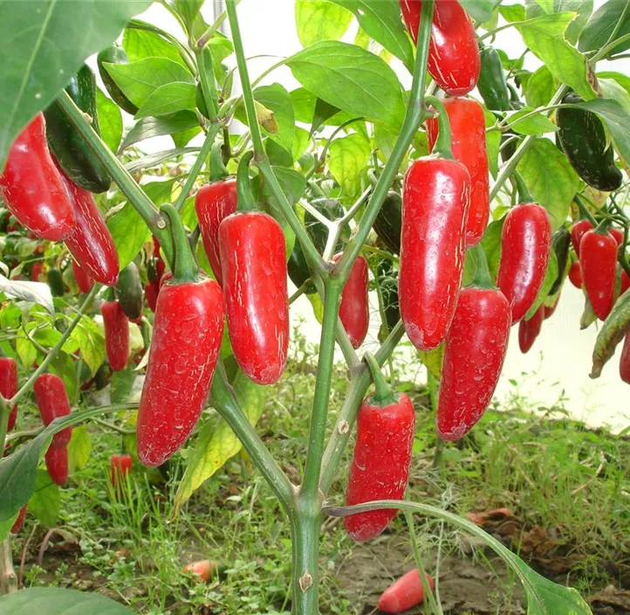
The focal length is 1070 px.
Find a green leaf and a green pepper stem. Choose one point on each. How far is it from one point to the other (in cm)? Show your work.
Green leaf: at (350, 80), depth: about 44.1 cm
Green pepper stem: at (181, 248), depth: about 41.8 cm
Difference across the image: about 9.7 cm
Depth difference = 44.1 - 41.8 = 2.3 cm
Straight-line distance = sqrt(difference across the image^2 + depth difference^2) = sqrt(9.7^2 + 2.3^2) = 10.0 cm
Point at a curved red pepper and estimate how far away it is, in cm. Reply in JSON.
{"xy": [433, 247], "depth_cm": 40.2}
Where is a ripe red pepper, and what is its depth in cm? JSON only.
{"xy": [179, 354], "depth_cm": 40.2}
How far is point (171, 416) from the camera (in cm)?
41.0
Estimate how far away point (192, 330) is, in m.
0.401
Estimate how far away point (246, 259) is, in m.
0.412
